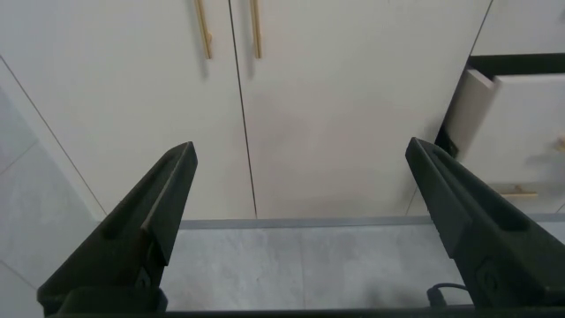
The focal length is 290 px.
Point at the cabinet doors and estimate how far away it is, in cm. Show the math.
Pixel: (335, 105)
Edge pixels: (246, 109), (446, 109)
Apparent size = 446 - 246 = 200 px
Actual size ≈ 38.8 cm
Depth = focal length * actual size / apparent size = 290 * 38.8 / 200 = 56.3 cm
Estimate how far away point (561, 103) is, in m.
0.519
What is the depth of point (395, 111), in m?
0.560
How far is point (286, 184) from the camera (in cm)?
67.9
